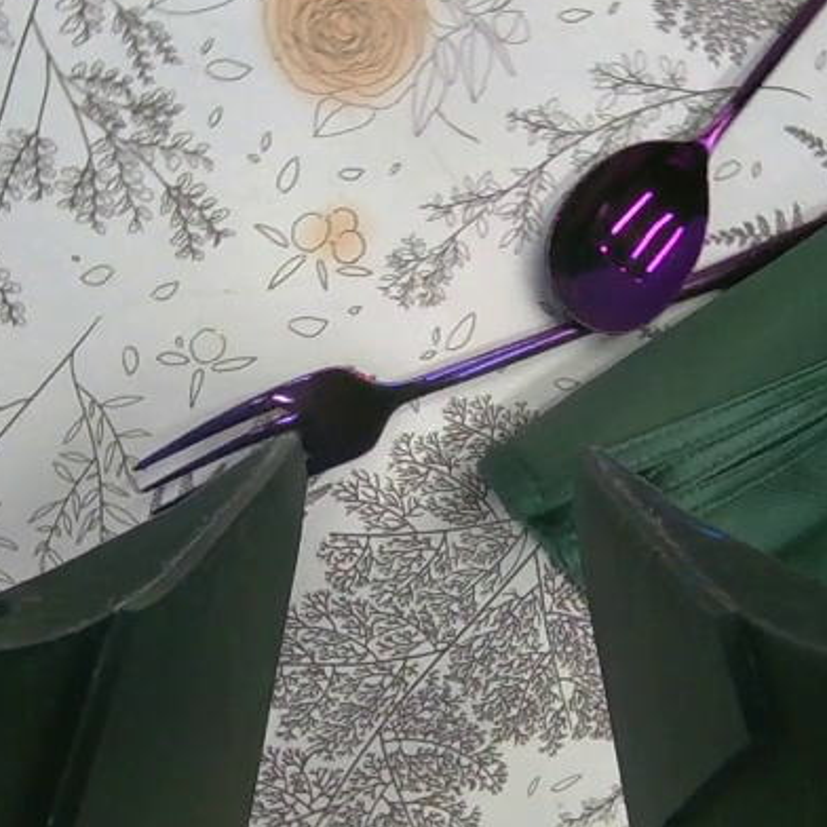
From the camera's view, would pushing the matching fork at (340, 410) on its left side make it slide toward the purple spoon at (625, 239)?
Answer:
Yes.
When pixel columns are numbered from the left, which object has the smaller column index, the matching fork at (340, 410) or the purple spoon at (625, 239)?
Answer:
The matching fork.
